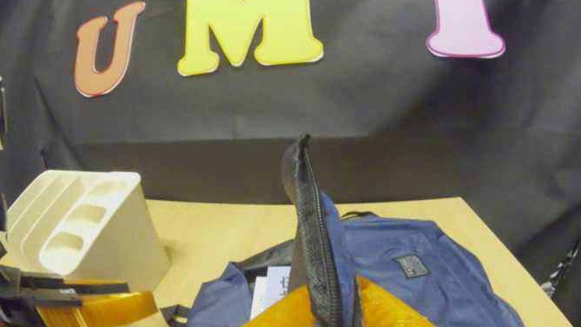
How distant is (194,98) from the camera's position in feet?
2.025

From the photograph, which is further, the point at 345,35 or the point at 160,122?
the point at 160,122

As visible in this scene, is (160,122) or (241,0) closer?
(241,0)

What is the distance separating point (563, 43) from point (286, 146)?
0.707 m

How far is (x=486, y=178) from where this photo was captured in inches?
20.92

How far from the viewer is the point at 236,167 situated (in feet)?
2.108

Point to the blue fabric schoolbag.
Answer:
(310, 221)

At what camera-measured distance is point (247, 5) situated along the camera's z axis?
526mm

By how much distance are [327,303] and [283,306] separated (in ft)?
0.071

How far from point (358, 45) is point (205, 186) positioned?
1.686ft

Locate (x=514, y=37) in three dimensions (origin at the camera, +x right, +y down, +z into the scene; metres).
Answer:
(0.447, -0.306, 0.376)

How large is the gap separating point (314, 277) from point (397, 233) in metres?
0.303

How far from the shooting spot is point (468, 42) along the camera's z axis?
40.5cm

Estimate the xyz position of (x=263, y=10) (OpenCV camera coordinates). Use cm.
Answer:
(-7.5, -37.6, 52.3)

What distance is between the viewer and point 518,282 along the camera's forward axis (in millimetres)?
294

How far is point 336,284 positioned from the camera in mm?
108

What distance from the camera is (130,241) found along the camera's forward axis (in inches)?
13.50

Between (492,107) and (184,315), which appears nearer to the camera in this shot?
(184,315)
